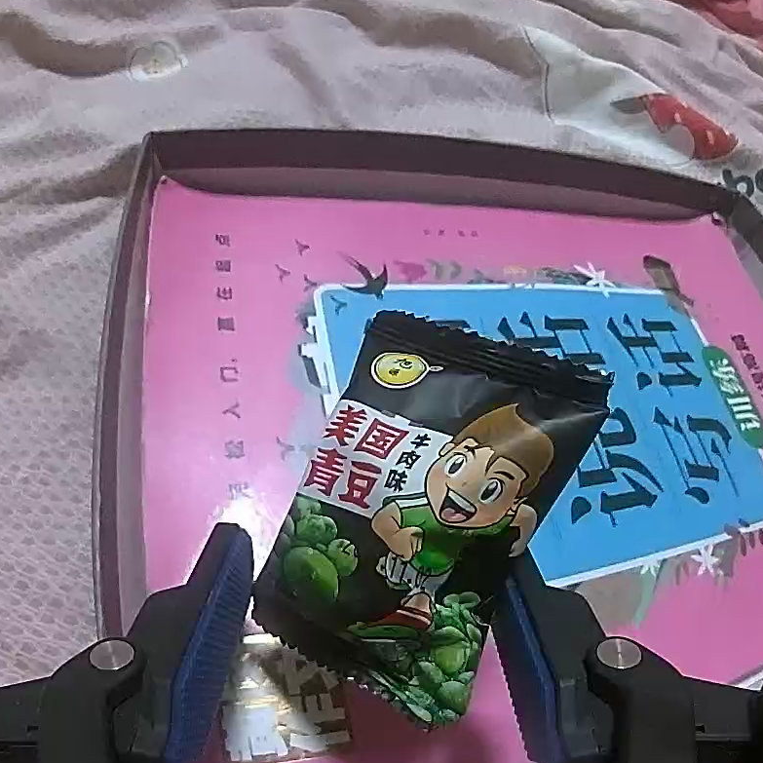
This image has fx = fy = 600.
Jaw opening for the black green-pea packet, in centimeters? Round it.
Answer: Looks like 4 centimetres.
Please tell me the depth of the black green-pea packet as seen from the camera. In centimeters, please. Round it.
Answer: The depth is 10 centimetres.
